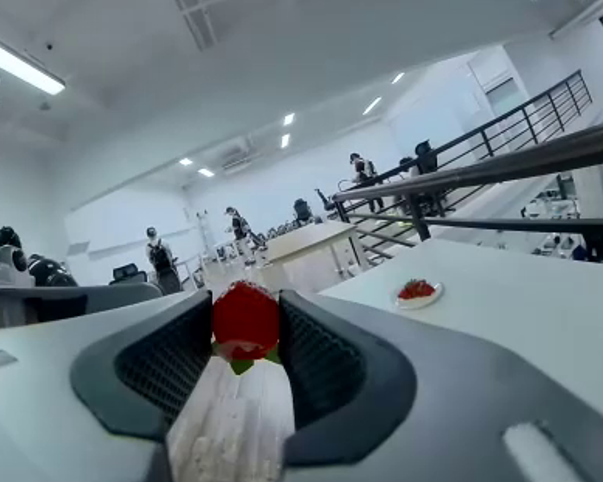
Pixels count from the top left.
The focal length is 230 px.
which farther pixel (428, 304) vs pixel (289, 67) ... Pixel (289, 67)
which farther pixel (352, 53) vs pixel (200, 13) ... Pixel (352, 53)
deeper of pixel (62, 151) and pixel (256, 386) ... Pixel (62, 151)
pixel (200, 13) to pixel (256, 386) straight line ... 12.2 feet
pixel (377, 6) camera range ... 7.4 feet
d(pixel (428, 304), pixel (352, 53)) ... 10.3 feet
